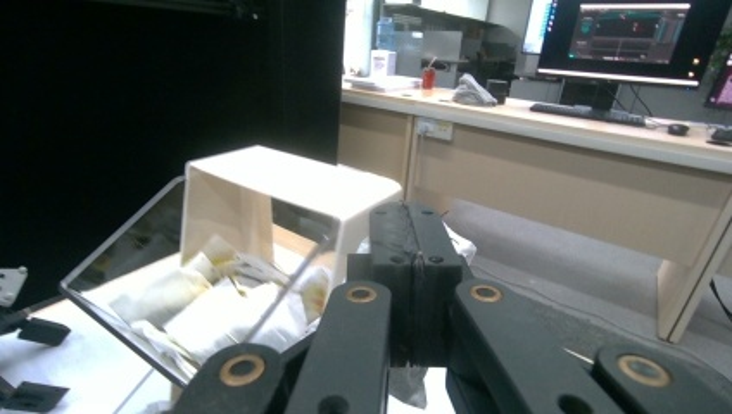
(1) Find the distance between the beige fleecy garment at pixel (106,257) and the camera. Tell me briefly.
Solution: I don't see a beige fleecy garment.
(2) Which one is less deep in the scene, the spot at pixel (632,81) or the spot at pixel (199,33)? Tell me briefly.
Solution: Pretty sure it's the spot at pixel (199,33).
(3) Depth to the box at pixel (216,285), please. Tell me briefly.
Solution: It's about 22 cm away.
